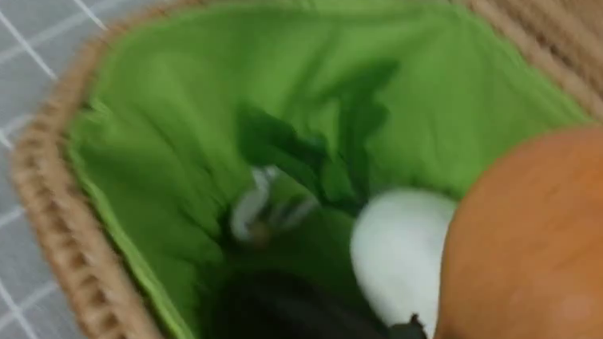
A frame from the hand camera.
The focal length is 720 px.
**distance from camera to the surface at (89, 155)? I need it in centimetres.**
Around 23.1 centimetres.

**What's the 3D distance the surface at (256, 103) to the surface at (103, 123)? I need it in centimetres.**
The distance is about 6.6 centimetres.

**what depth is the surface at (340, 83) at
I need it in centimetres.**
The depth is 27.7 centimetres.

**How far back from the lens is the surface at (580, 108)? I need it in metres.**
Its depth is about 0.222 metres.

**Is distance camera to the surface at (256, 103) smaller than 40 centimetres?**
yes

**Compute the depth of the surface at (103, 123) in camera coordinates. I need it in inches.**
Looks like 9.3 inches.

